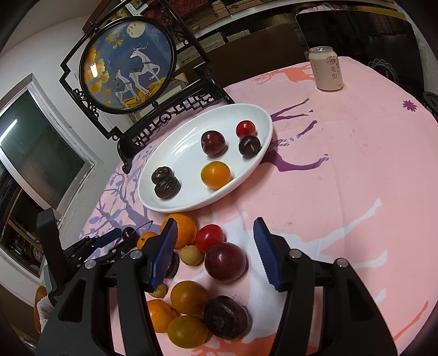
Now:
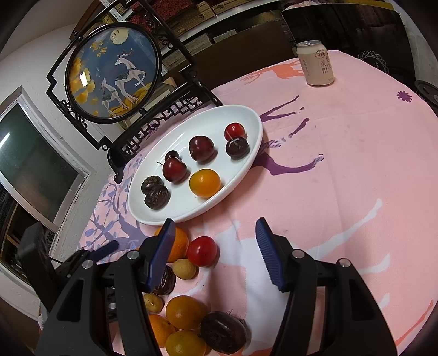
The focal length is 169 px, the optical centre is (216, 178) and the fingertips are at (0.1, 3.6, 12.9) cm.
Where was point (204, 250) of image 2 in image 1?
[212, 238]
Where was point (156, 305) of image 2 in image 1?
[160, 290]
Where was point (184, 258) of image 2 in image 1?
[192, 245]
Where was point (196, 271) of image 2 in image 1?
[202, 258]
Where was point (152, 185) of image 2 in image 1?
[163, 175]
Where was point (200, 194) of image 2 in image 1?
[210, 184]
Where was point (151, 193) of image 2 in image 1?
[162, 182]
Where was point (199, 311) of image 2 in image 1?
[204, 296]
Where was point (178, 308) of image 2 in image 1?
[183, 292]
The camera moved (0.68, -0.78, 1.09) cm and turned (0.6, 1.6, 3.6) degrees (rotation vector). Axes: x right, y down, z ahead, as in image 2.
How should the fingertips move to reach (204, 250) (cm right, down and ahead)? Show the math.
Match in image 1: (212, 238)
Lens distortion: too large to triangulate
Depth by eye: about 15.1 cm
Right of the camera: about -1.2 cm
Down from the camera: about 6.8 cm
Offset = (right, down, depth) - fingertips = (-1.2, 6.8, 15.1) - (0.1, 3.6, 12.9) = (-1.3, 3.2, 2.2) cm
Between the fingers? no
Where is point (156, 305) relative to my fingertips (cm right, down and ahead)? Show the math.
Match in image 1: (160, 290)
Lens distortion: too large to triangulate
Depth by eye: about 14.0 cm
Right of the camera: about -6.8 cm
Down from the camera: about 14.2 cm
Offset = (right, down, depth) - fingertips = (-6.8, 14.2, 14.0) - (0.1, 3.6, 12.9) = (-6.9, 10.6, 1.1) cm
Between the fingers? no
